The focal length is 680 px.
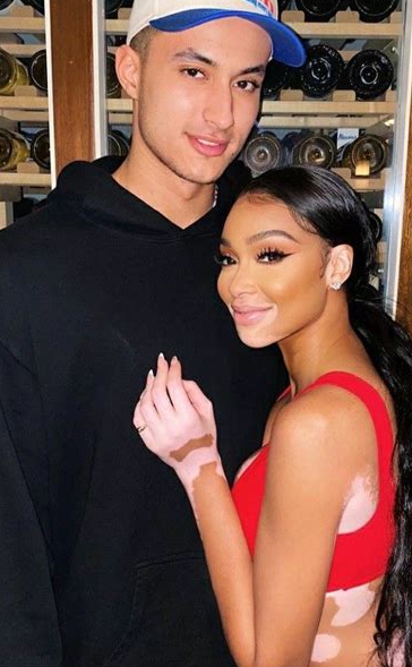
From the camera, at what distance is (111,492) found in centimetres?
96

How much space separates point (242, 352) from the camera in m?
1.06

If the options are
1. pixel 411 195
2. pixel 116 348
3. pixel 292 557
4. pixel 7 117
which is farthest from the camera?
pixel 7 117

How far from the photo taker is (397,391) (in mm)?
901

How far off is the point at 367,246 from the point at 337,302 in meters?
0.09

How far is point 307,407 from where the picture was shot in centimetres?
81

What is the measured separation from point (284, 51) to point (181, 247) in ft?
1.14

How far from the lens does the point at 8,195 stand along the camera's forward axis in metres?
1.72

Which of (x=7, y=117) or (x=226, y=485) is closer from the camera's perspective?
(x=226, y=485)

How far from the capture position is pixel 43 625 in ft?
3.08

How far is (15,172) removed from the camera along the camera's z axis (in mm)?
1567

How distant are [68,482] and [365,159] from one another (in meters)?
1.07

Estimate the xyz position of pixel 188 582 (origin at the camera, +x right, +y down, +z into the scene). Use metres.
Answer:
(-0.03, 0.37, 1.01)

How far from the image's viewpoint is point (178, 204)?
1.04 metres

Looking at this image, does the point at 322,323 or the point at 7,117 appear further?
the point at 7,117

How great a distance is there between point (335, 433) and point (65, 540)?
1.50 feet

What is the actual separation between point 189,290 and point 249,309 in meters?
0.14

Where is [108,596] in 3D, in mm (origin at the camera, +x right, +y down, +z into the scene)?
(-139, 374, 975)

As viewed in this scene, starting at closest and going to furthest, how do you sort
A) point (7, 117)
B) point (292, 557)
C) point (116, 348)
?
point (292, 557), point (116, 348), point (7, 117)

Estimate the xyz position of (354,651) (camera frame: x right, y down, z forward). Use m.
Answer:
(0.21, 0.44, 0.93)

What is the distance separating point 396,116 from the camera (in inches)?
58.2

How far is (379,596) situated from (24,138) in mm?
1356
